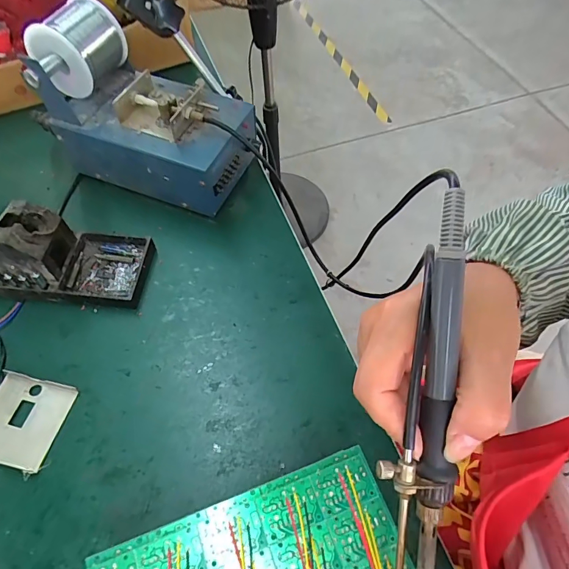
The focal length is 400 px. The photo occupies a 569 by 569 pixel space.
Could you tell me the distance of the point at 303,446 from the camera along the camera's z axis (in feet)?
1.037

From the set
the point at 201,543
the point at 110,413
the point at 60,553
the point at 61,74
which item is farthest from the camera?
the point at 61,74

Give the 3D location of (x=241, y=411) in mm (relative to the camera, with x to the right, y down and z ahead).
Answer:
(-36, 107, 331)

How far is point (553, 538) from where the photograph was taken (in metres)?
0.218

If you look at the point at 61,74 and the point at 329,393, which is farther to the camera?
the point at 61,74

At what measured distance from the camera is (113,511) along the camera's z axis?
0.948 feet

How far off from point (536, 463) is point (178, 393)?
260 millimetres

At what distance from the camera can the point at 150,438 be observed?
0.319m

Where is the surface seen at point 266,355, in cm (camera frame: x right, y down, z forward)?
(-1.6, 6.6, 36.2)

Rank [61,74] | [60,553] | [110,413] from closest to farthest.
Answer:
1. [60,553]
2. [110,413]
3. [61,74]

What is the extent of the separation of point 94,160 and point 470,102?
7.327 ft

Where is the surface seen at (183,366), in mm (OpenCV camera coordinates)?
(-89, 73, 351)

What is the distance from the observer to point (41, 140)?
512 mm

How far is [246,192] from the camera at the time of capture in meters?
0.477

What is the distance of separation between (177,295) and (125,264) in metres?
0.063

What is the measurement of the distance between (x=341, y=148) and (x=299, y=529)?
177.6 cm

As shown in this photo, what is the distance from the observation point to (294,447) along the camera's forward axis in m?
0.316

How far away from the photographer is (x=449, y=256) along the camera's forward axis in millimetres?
179

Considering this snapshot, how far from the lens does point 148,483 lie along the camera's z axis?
0.300 m

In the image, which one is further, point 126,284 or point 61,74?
point 61,74

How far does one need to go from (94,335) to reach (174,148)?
19.7 centimetres

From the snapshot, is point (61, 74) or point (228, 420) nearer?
point (228, 420)

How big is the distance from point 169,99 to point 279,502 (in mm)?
390
